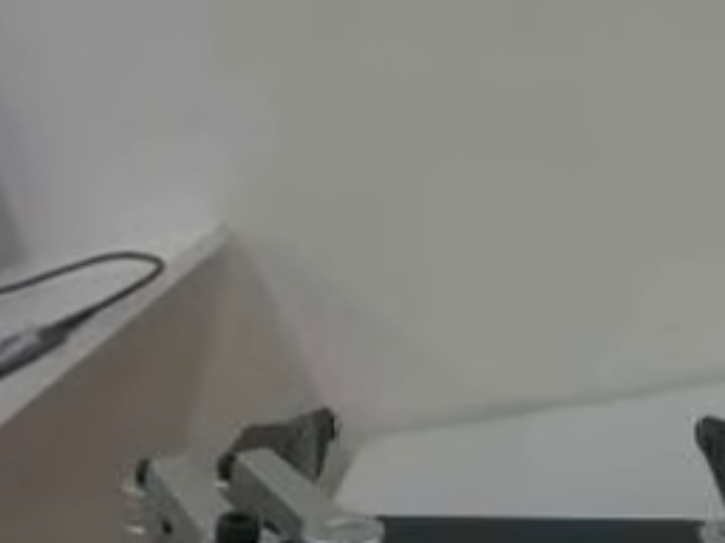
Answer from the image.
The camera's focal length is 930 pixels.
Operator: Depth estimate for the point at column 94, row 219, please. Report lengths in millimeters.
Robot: About 824 mm.
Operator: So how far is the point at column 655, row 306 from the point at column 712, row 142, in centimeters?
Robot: About 13 cm.
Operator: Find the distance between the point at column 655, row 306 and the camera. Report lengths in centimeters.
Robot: About 71 cm.
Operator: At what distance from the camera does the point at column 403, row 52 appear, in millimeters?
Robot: About 709 mm.
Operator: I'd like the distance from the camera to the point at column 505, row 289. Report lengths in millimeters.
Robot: About 738 mm.
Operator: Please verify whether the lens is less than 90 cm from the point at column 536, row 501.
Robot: Yes.
